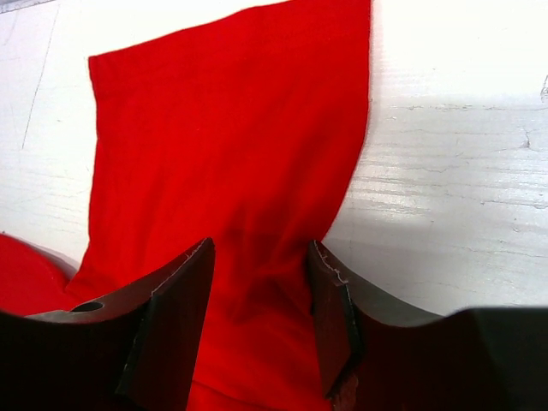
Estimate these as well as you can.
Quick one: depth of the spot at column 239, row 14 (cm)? 16.0 cm
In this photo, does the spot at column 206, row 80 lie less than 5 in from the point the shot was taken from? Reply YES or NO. NO
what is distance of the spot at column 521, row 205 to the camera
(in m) 0.116 m
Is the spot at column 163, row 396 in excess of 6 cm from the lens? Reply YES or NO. YES
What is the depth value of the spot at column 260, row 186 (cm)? 15.9 cm
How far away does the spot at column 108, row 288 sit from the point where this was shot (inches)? 8.2 in
